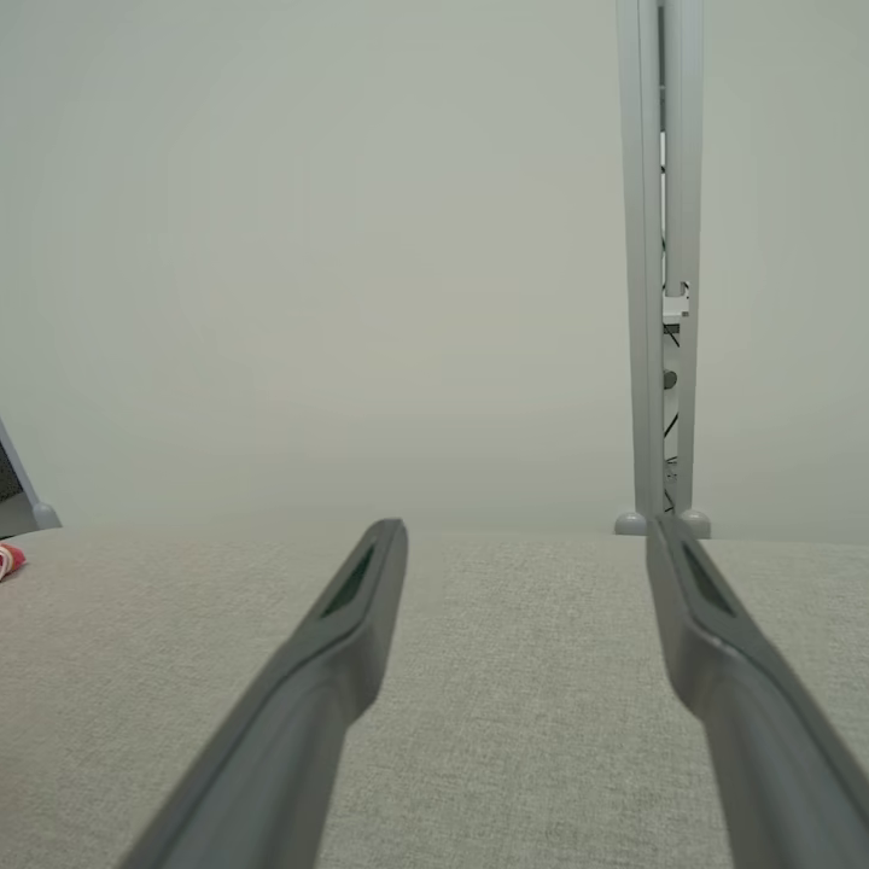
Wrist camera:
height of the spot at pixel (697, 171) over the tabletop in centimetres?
24.8 cm

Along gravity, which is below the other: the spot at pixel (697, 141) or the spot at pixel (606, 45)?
The spot at pixel (697, 141)

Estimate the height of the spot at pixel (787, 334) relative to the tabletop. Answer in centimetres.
9.0 cm

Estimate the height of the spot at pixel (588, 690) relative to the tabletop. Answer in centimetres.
0.0 cm

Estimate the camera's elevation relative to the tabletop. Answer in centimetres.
19.5 cm

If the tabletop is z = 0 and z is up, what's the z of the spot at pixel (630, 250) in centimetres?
18.3 cm

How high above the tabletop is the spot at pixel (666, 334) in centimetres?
9.5 cm

